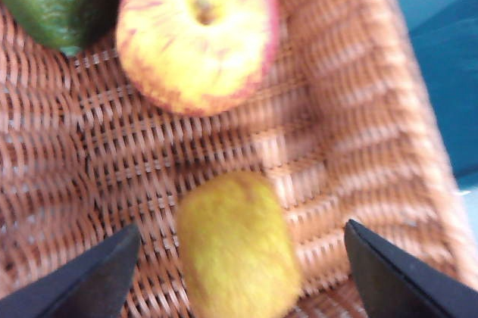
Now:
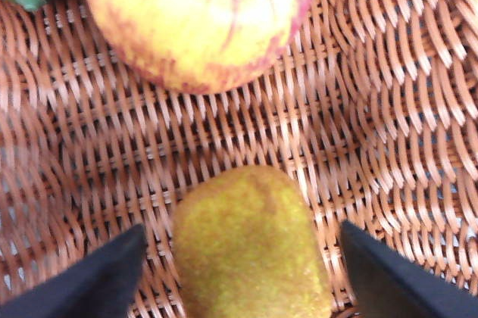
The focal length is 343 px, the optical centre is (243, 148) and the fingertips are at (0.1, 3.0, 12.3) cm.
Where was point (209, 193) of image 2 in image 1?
[204, 190]
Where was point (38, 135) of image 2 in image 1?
[70, 150]
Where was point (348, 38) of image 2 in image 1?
[313, 73]
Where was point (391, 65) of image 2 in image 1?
[345, 93]
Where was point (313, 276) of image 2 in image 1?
[285, 253]
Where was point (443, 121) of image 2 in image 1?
[385, 136]
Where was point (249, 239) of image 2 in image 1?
[235, 222]
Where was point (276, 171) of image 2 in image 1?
[257, 174]
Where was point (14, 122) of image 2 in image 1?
[53, 139]
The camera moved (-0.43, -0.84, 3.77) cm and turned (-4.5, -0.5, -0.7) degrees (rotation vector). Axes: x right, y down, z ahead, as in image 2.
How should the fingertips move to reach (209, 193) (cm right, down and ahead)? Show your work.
Same point in image 1: (204, 190)
Lens distortion: small
Without the rotation = (204, 190) rotated by (4.5, 0.5, 0.7) degrees = (207, 162)
Shift in y = 162 − 193 = -31 px
Pixels from centre = 162 − 148 = 14 px
Depth = (focal length × move down − pixels from centre × move ahead) ÷ shift = (343 × (-0.84) − 14 × 3.77) ÷ (-31) = (-288.12 − 52.78) ÷ (-31) = -340.9 ÷ (-31) = 11.0 cm
Right of the camera = (x − centre x) × depth ÷ focal length = (209 − 243) × 11.0 ÷ 343 = -1.1 cm
Down from the camera = (y − centre y) × depth ÷ focal length = (193 − 148) × 11.0 ÷ 343 = 1.4 cm
From the fingertips = (right, down, depth) − fingertips = (-1.1, 1.4, 11.0) − (0.1, 3.0, 12.3) = (-1.2, -1.6, -1.3) cm
Would the fingertips close on that exact spot? no
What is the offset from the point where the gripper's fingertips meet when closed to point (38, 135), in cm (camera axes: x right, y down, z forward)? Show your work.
Same point in image 1: (70, 150)
Lens distortion: small
Without the rotation = (70, 150) rotated by (4.5, 0.5, 0.7) degrees = (73, 121)
Shift in x = 73 − 38 = 35 px
Pixels from centre = 73 − 243 = -170 px
Depth = (focal length × move right − pixels from centre × move ahead) ÷ shift = (343 × (-0.43) − (-170) × 3.77) ÷ 35 = (-147.49 − (-640.9)) ÷ 35 = 493.41 ÷ 35 = 14.1 cm
Right of the camera = (x − centre x) × depth ÷ focal length = (38 − 243) × 14.1 ÷ 343 = -8.4 cm
Down from the camera = (y − centre y) × depth ÷ focal length = (135 − 148) × 14.1 ÷ 343 = -0.5 cm
From the fingertips = (right, down, depth) − fingertips = (-8.4, -0.5, 14.1) − (0.1, 3.0, 12.3) = (-8.5, -3.5, 1.8) cm
Would the fingertips close on that exact spot? no
